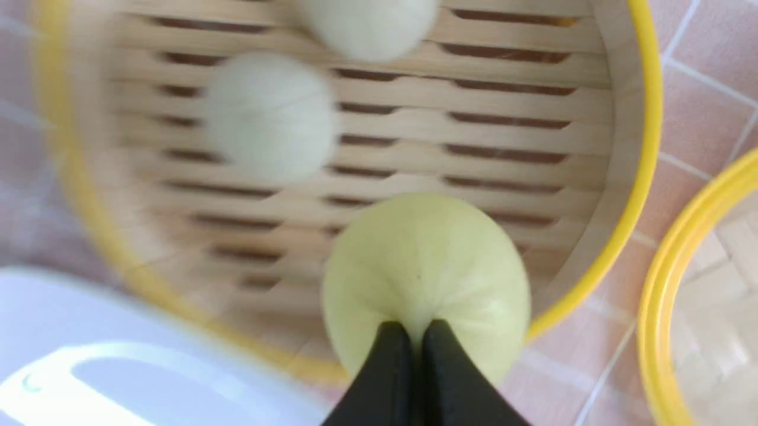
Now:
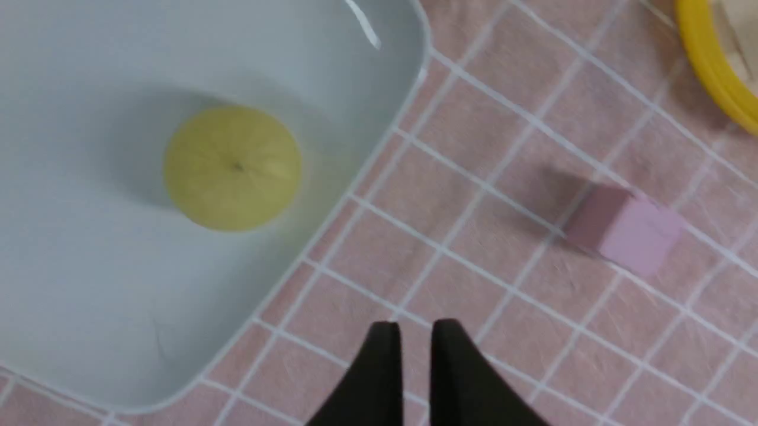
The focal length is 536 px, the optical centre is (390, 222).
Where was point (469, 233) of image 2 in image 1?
out of view
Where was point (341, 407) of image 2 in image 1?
on the gripper
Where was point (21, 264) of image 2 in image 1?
out of view
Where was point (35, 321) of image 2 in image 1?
out of view
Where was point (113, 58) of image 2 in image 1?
out of view
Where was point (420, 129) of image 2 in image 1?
out of view
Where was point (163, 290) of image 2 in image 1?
out of view
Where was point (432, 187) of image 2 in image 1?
out of view
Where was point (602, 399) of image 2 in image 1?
out of view
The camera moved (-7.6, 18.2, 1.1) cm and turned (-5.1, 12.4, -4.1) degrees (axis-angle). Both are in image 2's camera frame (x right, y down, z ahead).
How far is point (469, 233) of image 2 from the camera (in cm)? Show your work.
Same point in image 1: out of view, so can't triangulate
Estimated depth: about 28.3 cm
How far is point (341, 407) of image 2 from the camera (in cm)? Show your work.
Same point in image 1: it moves with the camera, so can't triangulate
Estimated depth: about 8.1 cm
